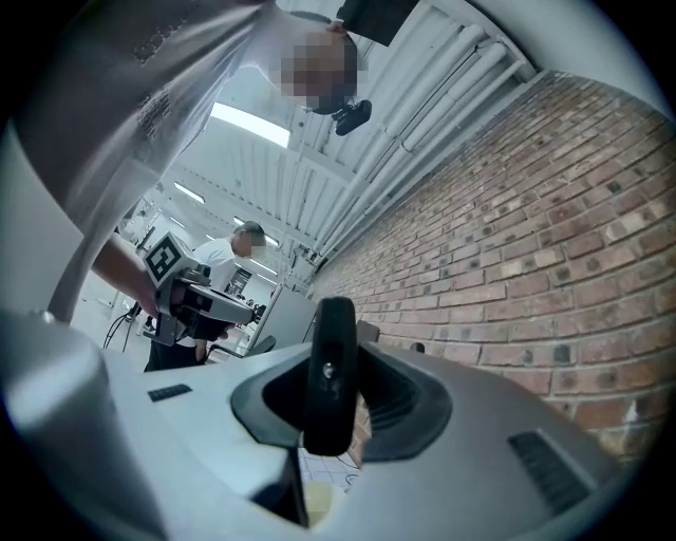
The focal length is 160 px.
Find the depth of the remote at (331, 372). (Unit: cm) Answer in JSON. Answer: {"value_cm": 6.7}
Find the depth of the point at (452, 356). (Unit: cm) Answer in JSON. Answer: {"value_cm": 37.6}
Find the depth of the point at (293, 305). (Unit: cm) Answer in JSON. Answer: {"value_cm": 183.6}
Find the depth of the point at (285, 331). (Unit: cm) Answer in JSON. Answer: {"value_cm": 170.6}
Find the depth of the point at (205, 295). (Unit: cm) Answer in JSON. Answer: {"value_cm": 19.7}
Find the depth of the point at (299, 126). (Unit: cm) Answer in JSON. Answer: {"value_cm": 134.8}
